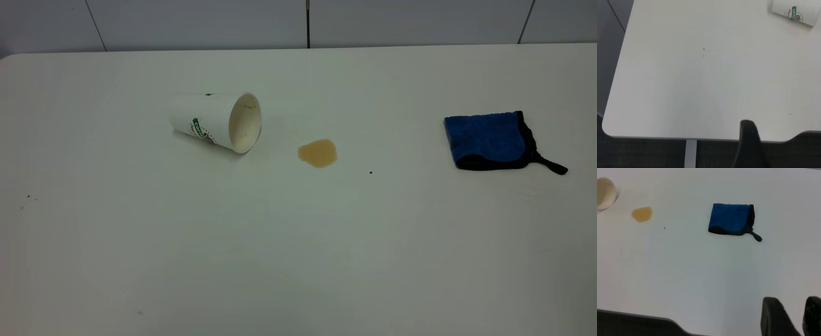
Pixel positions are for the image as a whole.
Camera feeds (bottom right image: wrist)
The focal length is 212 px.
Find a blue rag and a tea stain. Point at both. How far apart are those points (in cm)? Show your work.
Blue rag: pixel (731, 219), depth ≈ 60.6 cm
Tea stain: pixel (641, 213), depth ≈ 62.4 cm
Gap in the image plane ≈ 26.1 cm
Depth gap = 62.4 − 60.6 = 1.8 cm
Total distance = √(gap in the image plane² + depth gap²) = √(26.1² + 1.8²) = 26.2 cm
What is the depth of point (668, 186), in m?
0.685
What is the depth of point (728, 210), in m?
0.622
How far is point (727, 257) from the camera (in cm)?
54.8
